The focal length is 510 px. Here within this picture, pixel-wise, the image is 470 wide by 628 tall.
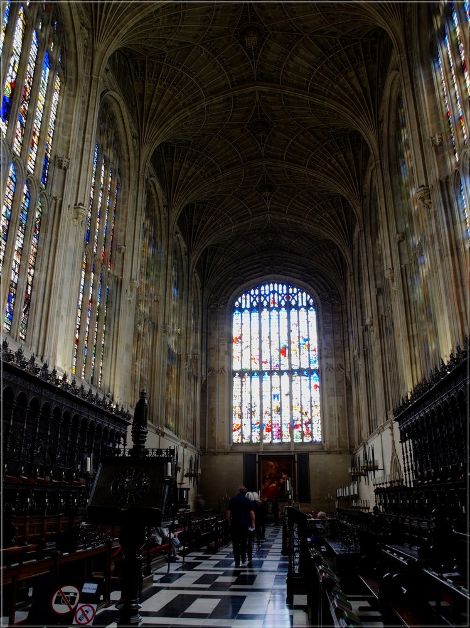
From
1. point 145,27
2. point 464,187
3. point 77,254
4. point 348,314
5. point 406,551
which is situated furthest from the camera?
point 348,314

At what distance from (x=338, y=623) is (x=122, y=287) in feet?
62.7

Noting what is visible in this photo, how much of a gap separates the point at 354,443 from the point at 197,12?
1034 inches

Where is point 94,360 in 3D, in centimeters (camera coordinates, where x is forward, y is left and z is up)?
(1795, 495, -165)

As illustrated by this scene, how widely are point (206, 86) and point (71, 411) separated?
51.6 ft

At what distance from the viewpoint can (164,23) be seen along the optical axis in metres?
19.2

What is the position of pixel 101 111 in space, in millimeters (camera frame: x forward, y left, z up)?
(19688, 5158, 7810)

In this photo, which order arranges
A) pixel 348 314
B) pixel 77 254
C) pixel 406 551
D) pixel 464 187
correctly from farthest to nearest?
pixel 348 314, pixel 77 254, pixel 464 187, pixel 406 551

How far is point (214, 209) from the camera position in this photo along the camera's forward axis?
1233 inches

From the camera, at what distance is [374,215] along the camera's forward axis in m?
25.4

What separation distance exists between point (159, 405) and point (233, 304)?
14.9m

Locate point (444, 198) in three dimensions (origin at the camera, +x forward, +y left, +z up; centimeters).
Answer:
(1387, -570, 313)

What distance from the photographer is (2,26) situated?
1130 centimetres

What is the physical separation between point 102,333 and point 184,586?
11.9m

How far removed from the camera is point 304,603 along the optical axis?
707cm

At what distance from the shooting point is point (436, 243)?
1396 centimetres

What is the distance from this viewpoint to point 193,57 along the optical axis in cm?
2130

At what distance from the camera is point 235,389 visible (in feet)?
119

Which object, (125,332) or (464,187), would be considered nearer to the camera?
(464,187)

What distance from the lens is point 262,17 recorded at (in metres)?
19.8

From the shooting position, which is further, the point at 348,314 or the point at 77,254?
the point at 348,314

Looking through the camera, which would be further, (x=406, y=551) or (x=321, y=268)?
(x=321, y=268)

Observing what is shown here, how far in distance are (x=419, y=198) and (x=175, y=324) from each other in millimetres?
18218
